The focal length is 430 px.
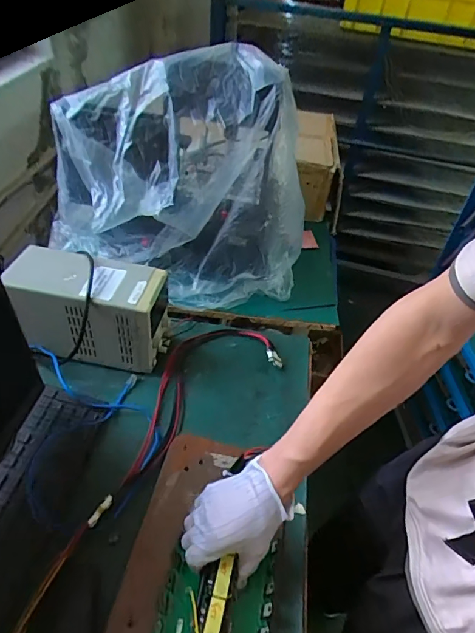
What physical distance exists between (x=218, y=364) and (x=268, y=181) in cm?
35.5

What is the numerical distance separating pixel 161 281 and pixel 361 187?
1.456 m

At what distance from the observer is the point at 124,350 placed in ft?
2.370

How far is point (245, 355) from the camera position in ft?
2.675

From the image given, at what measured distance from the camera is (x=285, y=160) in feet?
2.523

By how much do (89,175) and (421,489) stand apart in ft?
2.336

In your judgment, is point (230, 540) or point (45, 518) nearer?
point (230, 540)

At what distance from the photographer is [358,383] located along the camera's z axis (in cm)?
43.0

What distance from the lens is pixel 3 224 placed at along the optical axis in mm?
1381

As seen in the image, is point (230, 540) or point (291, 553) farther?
point (291, 553)

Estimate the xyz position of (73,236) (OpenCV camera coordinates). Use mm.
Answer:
(-376, -183, 974)

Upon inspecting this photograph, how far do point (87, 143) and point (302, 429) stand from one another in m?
0.622

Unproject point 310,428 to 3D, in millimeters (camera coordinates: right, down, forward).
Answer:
(77, 119, 452)

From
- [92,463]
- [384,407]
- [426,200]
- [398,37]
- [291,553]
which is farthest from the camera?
[426,200]

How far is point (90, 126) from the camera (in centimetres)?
72.8

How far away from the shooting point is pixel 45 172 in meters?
1.333

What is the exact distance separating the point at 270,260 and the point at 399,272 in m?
1.299

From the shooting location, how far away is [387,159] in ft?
5.934

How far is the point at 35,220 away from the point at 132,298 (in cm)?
99.4

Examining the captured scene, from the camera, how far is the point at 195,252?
0.882 m

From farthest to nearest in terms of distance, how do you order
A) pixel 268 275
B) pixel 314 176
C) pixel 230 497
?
pixel 314 176, pixel 268 275, pixel 230 497

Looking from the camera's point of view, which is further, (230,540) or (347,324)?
(347,324)

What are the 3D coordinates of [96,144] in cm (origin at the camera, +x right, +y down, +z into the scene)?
(-24.9, -30.4, 75.1)
